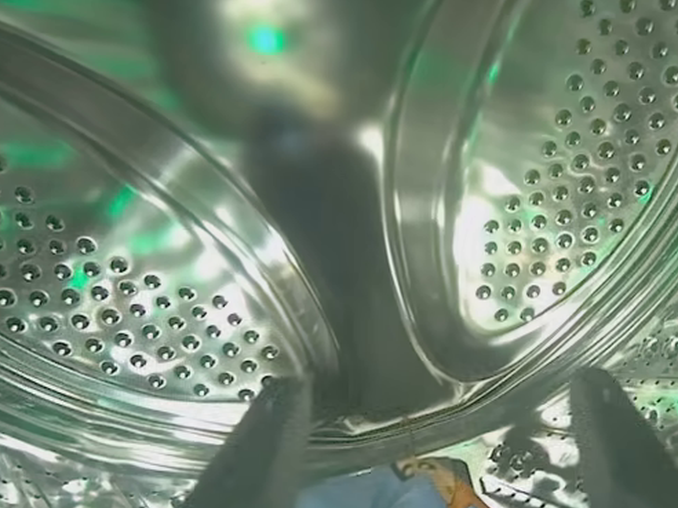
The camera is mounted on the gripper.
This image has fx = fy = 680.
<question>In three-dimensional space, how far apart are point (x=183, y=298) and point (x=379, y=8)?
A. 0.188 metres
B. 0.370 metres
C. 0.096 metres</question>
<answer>A</answer>
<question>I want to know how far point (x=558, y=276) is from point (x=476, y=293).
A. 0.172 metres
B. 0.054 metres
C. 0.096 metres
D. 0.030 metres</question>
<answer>B</answer>
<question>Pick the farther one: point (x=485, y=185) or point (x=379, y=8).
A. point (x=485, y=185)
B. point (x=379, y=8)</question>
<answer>A</answer>
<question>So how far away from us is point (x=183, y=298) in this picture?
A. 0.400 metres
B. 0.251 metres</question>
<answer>A</answer>
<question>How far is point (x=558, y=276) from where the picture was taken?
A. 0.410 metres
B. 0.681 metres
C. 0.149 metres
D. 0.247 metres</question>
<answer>A</answer>
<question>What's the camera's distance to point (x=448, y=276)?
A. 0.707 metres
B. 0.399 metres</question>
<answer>B</answer>
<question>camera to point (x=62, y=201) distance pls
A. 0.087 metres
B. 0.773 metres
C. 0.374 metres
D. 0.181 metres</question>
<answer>C</answer>
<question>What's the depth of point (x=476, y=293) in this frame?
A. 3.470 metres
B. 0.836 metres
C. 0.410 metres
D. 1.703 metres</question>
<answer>C</answer>
